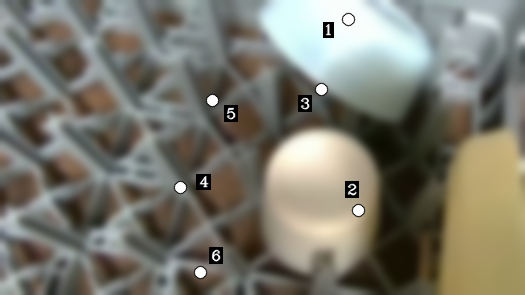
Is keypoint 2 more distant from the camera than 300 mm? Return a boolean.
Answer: False
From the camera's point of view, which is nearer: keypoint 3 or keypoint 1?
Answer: keypoint 1
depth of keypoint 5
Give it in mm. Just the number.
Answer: 360
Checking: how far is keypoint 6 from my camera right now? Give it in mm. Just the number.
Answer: 314
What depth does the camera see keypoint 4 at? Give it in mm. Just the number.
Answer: 325
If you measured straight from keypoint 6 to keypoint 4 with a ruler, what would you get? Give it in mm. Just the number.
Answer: 57
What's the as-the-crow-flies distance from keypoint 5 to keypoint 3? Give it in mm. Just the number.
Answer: 82
